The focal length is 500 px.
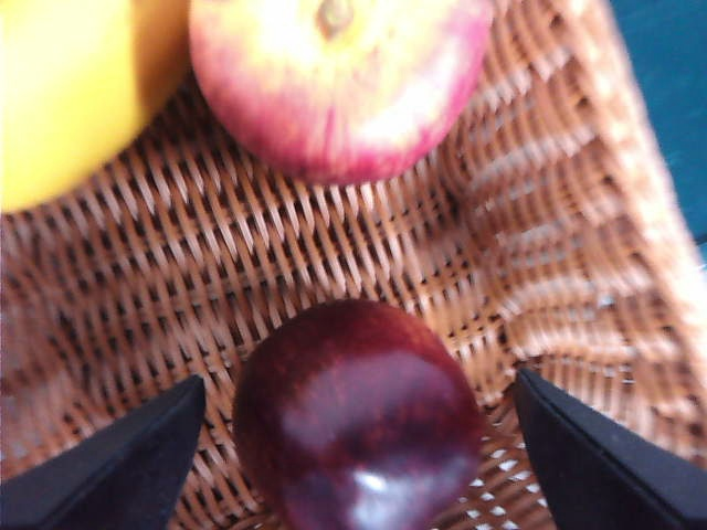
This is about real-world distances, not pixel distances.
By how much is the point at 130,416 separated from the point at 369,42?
8.8cm

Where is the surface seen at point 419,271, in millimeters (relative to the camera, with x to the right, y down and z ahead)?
(19, 2, 168)

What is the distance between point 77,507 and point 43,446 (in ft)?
0.23

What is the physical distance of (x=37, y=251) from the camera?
149mm

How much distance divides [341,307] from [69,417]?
8.7cm

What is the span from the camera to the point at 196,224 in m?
0.16

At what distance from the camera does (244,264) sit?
160mm

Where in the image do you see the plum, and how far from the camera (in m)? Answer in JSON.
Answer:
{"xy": [359, 415], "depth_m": 0.106}

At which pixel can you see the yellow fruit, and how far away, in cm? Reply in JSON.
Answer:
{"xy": [66, 95], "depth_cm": 10.6}

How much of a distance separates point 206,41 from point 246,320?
0.09 metres

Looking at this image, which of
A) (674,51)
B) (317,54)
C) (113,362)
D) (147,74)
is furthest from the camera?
(674,51)

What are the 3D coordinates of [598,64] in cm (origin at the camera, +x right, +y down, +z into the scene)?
(5.6, -4.8, 12.0)

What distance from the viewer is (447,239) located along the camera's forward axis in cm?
17.0

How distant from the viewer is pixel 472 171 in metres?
0.16

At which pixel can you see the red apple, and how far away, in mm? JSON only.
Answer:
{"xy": [338, 83], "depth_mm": 101}

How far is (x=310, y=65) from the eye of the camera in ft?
0.33

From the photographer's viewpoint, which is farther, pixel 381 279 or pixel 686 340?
pixel 381 279

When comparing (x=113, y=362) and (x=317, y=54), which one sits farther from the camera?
(x=113, y=362)

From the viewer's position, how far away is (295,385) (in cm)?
11.0

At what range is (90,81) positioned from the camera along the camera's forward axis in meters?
0.11
